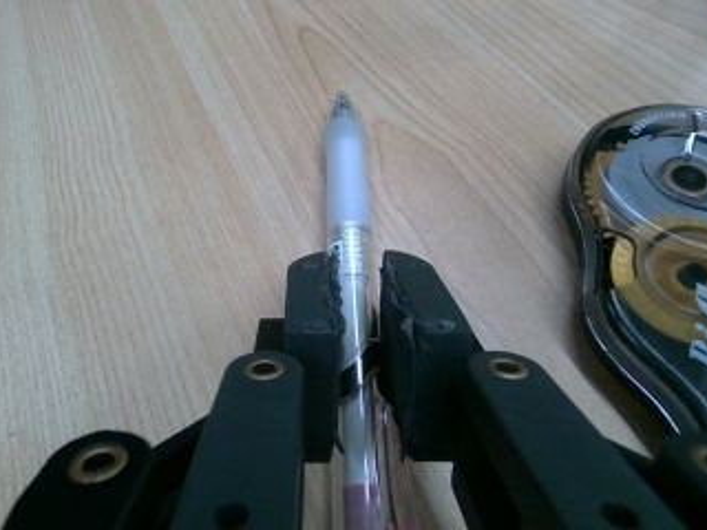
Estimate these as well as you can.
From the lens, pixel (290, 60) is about 16.9 centimeters away.
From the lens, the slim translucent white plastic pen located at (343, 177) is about 12.6 centimeters away.
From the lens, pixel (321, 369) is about 7.4 centimeters away.
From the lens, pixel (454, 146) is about 14.5 centimeters away.
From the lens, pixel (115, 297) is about 11.8 centimeters away.
